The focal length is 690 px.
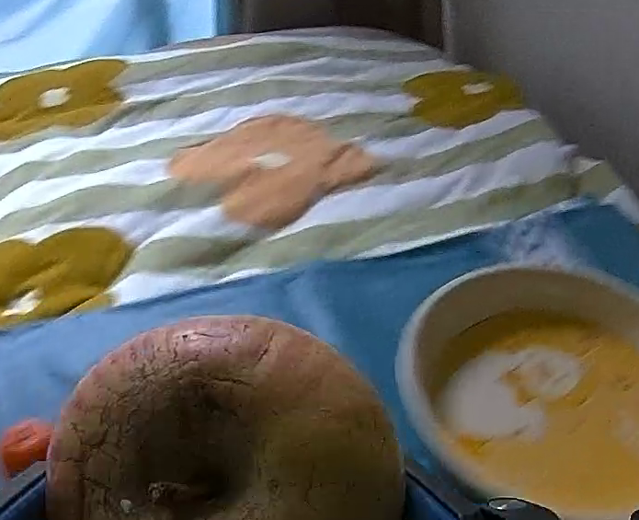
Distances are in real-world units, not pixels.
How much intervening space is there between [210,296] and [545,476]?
0.827 feet

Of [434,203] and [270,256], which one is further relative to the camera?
[434,203]

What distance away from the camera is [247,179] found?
953 mm

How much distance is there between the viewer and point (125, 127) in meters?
1.087

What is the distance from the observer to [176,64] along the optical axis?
1247 millimetres

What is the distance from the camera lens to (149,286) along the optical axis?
0.769 m

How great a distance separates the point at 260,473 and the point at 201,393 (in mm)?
18

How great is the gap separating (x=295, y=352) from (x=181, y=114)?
104.7cm

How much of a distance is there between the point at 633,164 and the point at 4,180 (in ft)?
3.501

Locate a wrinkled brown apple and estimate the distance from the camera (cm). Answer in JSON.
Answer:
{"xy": [224, 485], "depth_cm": 11.5}

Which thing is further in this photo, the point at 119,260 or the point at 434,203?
the point at 434,203

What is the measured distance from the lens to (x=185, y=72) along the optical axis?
4.021 feet

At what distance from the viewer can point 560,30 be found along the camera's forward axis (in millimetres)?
1236

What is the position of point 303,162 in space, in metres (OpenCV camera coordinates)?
(-0.021, -0.142, 0.997)

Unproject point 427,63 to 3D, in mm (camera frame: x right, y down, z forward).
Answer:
(221, -391, 1326)

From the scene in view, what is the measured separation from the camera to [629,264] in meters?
0.503

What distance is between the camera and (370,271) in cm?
49.9

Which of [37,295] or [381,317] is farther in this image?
[37,295]
